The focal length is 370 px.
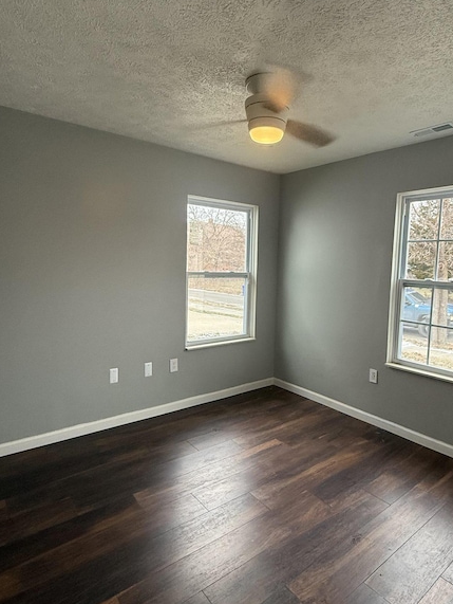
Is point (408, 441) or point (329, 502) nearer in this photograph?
point (329, 502)

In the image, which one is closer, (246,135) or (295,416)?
(246,135)

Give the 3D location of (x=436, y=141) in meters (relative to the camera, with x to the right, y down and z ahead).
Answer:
(1.69, -1.28, 2.83)

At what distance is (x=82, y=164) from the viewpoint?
2.98m

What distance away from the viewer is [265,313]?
4.32 m

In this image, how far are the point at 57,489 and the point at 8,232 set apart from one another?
1784 mm

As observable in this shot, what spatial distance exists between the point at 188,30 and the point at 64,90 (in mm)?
1092

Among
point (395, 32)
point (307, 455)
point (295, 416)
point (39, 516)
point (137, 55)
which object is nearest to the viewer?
point (395, 32)

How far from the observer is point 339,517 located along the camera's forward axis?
216cm

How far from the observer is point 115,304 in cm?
326

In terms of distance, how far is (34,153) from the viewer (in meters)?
2.79

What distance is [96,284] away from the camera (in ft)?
10.3

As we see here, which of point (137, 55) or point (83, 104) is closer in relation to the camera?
point (137, 55)

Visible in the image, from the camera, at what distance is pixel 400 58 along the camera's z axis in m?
1.76

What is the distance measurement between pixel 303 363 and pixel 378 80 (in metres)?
2.82

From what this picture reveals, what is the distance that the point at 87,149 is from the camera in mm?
2983

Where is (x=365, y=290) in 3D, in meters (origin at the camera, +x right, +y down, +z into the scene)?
(1.33, -0.11, 3.40)

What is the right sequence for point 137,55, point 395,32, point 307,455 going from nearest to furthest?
point 395,32
point 137,55
point 307,455

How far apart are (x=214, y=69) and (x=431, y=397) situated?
284cm

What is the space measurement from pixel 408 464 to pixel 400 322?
1170 millimetres

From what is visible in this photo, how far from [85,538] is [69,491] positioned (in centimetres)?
48

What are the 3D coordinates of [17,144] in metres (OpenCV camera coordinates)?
(-1.48, -1.13, 2.72)

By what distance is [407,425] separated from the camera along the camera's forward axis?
3.11 m
